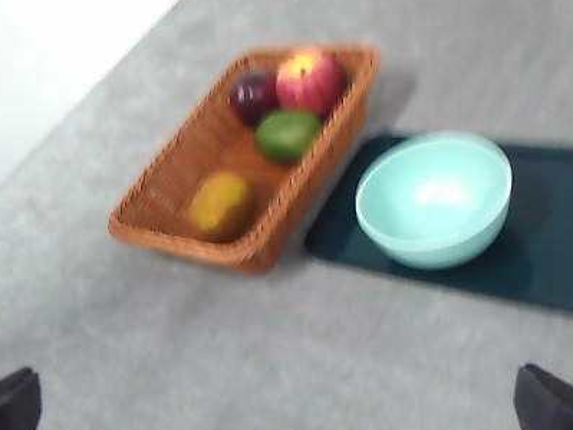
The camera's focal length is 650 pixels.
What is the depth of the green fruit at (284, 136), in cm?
64.0
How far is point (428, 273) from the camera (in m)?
0.525
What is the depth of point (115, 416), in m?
0.553
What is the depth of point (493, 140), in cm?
60.0
